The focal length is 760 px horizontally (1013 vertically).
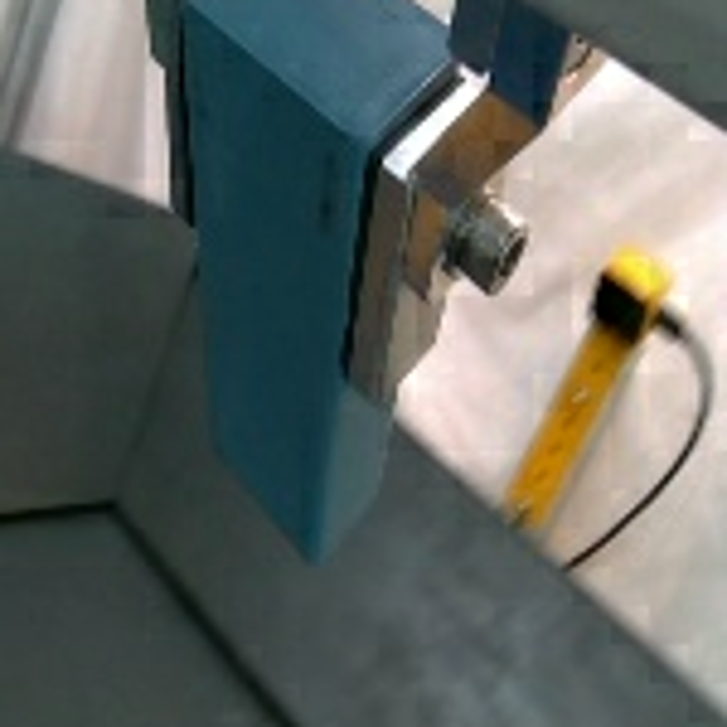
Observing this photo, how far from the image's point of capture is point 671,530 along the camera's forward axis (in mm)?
631

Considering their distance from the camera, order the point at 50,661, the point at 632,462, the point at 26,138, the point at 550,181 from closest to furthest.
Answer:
the point at 50,661, the point at 632,462, the point at 550,181, the point at 26,138

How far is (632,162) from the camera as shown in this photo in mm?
699

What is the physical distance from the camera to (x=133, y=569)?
554 millimetres

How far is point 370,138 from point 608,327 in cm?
53.7

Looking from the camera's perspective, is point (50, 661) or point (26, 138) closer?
point (50, 661)

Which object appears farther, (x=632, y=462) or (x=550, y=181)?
(x=550, y=181)

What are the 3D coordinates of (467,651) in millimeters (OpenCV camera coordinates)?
(72, 153, 542)

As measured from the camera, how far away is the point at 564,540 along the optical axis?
2.231ft

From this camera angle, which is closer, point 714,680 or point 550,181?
point 714,680

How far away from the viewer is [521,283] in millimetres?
734

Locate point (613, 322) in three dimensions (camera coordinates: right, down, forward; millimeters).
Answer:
(188, -22, 617)

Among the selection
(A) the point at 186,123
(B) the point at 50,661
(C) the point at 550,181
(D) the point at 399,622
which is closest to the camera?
(A) the point at 186,123

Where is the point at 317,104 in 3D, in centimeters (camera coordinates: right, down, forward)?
(-0.7, -3.0, 11.9)

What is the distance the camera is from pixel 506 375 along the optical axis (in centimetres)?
72.1

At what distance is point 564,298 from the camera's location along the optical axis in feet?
2.35

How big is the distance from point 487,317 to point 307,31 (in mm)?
628

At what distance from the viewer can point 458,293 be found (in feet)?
2.47

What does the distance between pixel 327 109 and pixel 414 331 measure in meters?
0.03

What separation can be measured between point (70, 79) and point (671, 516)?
2.586ft

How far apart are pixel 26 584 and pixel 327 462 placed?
385mm

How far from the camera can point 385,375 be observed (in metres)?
0.14

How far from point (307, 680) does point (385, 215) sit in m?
0.45
